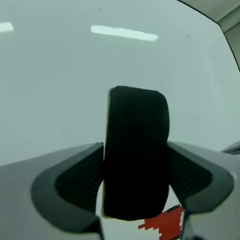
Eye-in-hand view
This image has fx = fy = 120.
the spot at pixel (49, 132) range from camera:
18.2 centimetres
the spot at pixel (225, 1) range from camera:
75.7 centimetres
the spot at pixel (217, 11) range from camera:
94.7 centimetres
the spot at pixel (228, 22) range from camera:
95.4 centimetres
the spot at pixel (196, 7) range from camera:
97.9 centimetres
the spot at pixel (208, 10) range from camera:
98.1 centimetres
